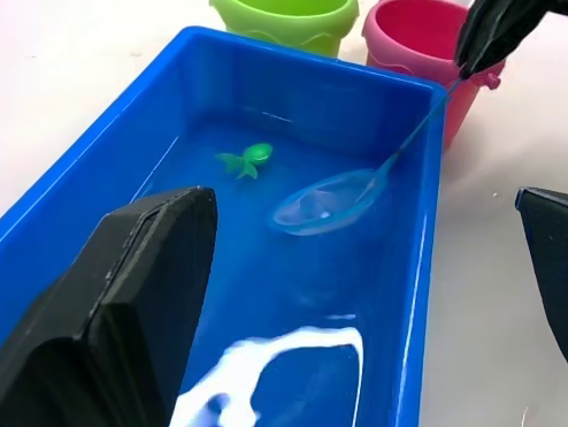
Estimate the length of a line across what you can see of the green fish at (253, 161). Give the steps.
Physical size ≈ 3.2 cm
Opposite edges: (226, 168), (270, 157)
Size in pixels = √((270 − 226)² + (168 − 157)²) = 45 px
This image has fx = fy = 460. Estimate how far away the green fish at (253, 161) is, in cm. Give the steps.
Distance from the camera = focal length × physical size ÷ size in pixels = 460 × 3.2 ÷ 45 = 32.7 cm
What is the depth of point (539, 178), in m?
0.384
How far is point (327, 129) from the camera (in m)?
0.338
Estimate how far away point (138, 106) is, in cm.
26.7
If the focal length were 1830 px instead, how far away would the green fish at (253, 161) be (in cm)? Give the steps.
Distance from the camera = focal length × physical size ÷ size in pixels = 1830 × 3.2 ÷ 45 = 130.1 cm
